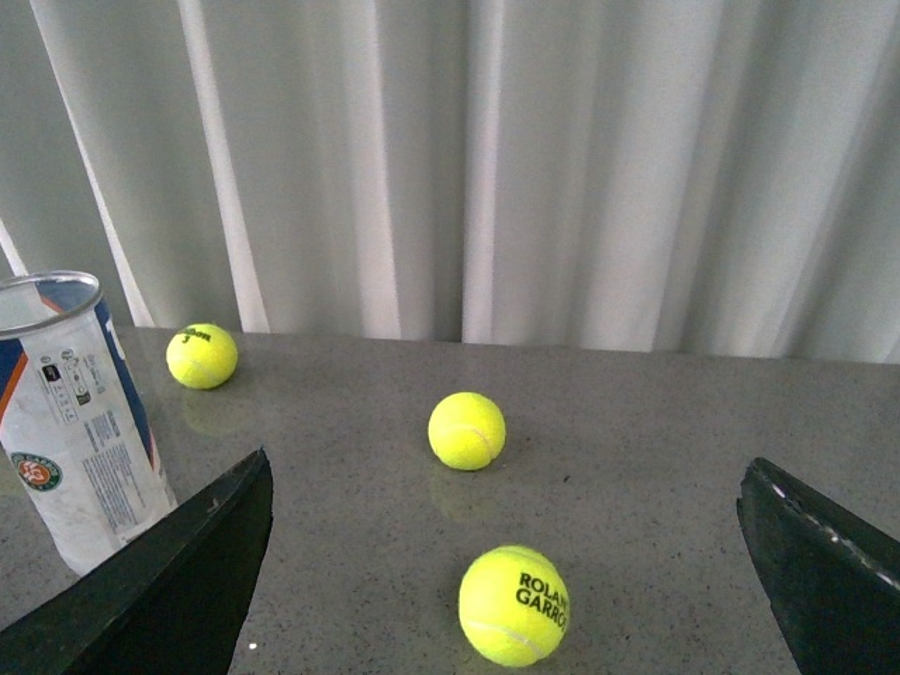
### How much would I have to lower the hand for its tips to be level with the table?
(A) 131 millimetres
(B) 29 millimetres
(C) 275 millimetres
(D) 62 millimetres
C

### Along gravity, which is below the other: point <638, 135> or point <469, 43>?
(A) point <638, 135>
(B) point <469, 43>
A

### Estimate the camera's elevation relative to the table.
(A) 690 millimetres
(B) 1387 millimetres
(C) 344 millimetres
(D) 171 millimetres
C

